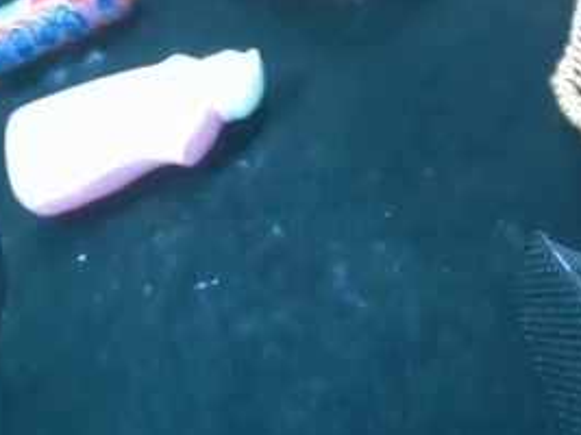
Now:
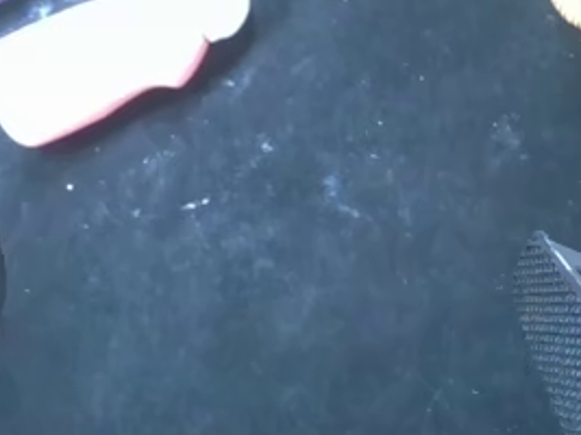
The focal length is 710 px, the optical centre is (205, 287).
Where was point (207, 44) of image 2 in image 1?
[220, 122]
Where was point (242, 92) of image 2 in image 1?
[255, 174]
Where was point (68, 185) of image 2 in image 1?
[80, 256]
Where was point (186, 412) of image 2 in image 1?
out of view
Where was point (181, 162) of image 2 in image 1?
[192, 240]
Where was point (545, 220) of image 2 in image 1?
hidden
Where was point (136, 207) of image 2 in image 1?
[147, 284]
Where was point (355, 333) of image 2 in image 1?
[360, 426]
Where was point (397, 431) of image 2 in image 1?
out of view
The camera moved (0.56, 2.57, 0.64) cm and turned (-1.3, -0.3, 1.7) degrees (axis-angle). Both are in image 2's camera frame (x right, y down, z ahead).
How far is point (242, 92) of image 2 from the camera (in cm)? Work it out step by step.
Same point in image 1: (255, 174)
Lens distortion: small
Corrected for the turn = (255, 174) rotated by (1.3, 0.3, -1.7) degrees = (255, 156)
Shift in y = 156 − 92 = 64 px
Pixels from centre = 156 − 287 = -131 px
Depth = (focal length × move down − pixels from centre × move ahead) ÷ shift = (710 × 2.57 − (-131) × 0.64) ÷ 64 = (1824.7 − (-83.84)) ÷ 64 = 1908.54 ÷ 64 = 29.8 cm
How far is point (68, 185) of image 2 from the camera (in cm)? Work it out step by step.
Same point in image 1: (80, 256)
Lens distortion: small
Corrected for the turn = (80, 256) rotated by (1.3, 0.3, -1.7) degrees = (83, 244)
Shift in y = 244 − 185 = 59 px
Pixels from centre = 244 − 287 = -43 px
Depth = (focal length × move down − pixels from centre × move ahead) ÷ shift = (710 × 2.57 − (-43) × 0.64) ÷ 59 = (1824.7 − (-27.52)) ÷ 59 = 1852.22 ÷ 59 = 31.4 cm
